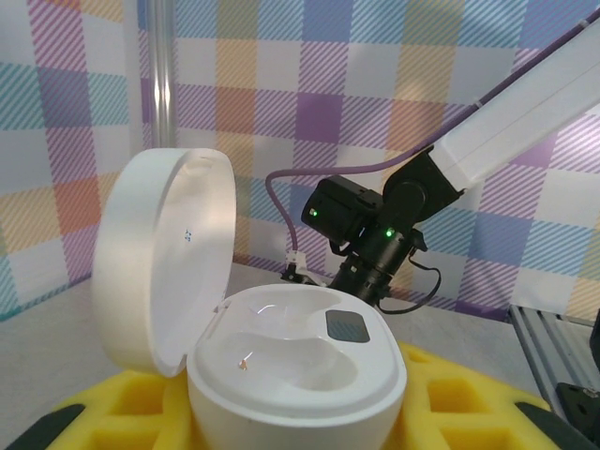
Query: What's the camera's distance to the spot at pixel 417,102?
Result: Approximately 63.3 centimetres.
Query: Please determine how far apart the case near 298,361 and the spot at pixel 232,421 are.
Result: Approximately 1.5 centimetres.
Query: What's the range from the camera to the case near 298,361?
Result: Approximately 6.1 centimetres.
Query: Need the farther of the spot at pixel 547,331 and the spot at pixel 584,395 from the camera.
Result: The spot at pixel 547,331.
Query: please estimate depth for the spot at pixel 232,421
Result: Approximately 5.0 centimetres.
